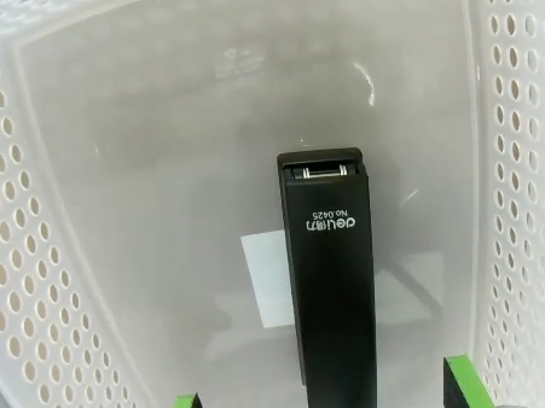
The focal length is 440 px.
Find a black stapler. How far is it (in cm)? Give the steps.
Pixel: (329, 296)
Edges: (293, 302), (373, 294)
Apparent span = sqrt((373 - 293)^2 + (302 - 294)^2) = 80 px
Actual span: about 2.8 cm
Depth = focal length * actual span / apparent span = 440 * 2.8 / 80 = 15.4 cm
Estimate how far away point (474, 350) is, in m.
0.23
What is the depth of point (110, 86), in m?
0.15
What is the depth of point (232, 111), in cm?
15.8
